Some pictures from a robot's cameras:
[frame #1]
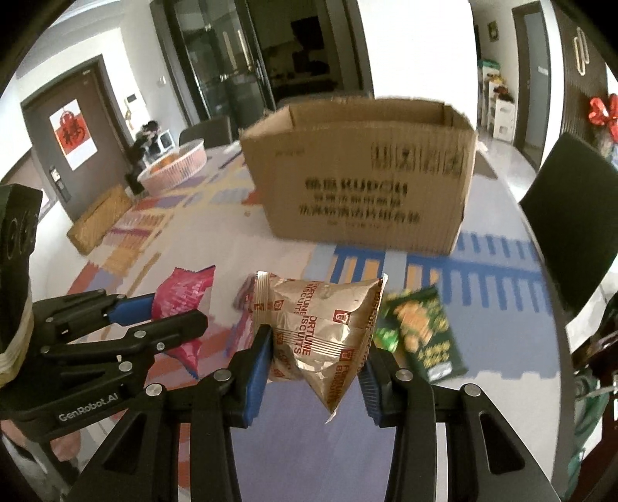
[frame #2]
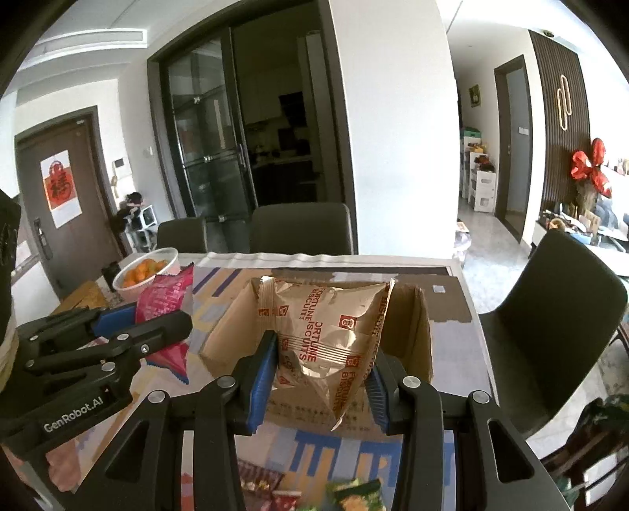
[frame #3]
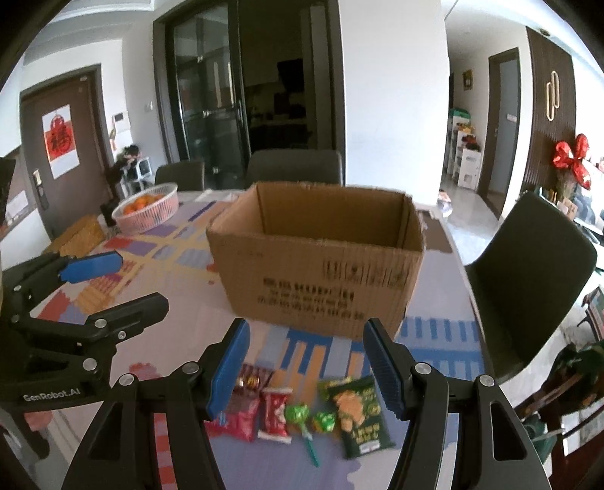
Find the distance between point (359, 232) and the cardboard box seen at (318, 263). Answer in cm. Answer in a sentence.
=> A straight line from point (359, 232) to the cardboard box seen at (318, 263) would be 15.1 cm long.
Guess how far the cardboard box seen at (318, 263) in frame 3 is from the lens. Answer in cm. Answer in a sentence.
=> The depth of the cardboard box seen at (318, 263) in frame 3 is 22.1 cm.
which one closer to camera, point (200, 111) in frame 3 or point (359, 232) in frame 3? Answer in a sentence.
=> Comparing point (200, 111) in frame 3 with point (359, 232) in frame 3, the nearer to the camera is point (359, 232) in frame 3.
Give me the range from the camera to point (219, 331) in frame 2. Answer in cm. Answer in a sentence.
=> Point (219, 331) in frame 2 sits 26.0 cm from the camera.
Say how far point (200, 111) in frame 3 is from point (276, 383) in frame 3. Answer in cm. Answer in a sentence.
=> In the real scene, point (200, 111) in frame 3 and point (276, 383) in frame 3 are separated by 198.5 cm, point to point.
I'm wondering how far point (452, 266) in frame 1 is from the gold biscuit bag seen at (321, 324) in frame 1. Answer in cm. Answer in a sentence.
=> From the gold biscuit bag seen at (321, 324) in frame 1 to point (452, 266) in frame 1 it is 21.1 cm.
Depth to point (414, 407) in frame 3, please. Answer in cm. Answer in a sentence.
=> The distance from the camera to point (414, 407) in frame 3 is 5.6 cm.
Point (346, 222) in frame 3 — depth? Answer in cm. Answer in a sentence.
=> Along the camera's viewing axis, point (346, 222) in frame 3 is 34.6 cm out.
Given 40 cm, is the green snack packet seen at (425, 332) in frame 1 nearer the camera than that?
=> yes
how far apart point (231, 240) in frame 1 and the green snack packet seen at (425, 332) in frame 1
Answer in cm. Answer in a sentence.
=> In the real scene, point (231, 240) in frame 1 and the green snack packet seen at (425, 332) in frame 1 are separated by 29.0 cm, point to point.
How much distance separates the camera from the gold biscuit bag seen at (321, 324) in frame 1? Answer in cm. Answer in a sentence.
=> The distance from the camera to the gold biscuit bag seen at (321, 324) in frame 1 comes out to 9.5 cm.
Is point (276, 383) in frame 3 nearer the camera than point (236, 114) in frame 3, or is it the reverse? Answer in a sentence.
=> In the depth comparison of point (276, 383) in frame 3 and point (236, 114) in frame 3, the closer one is point (276, 383) in frame 3.
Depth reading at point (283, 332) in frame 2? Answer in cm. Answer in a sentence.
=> Point (283, 332) in frame 2 appears at a camera distance of 10.4 cm.
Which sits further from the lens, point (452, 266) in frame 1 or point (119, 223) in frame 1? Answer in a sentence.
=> Comparing point (452, 266) in frame 1 and point (119, 223) in frame 1, the more distant object is point (119, 223) in frame 1.
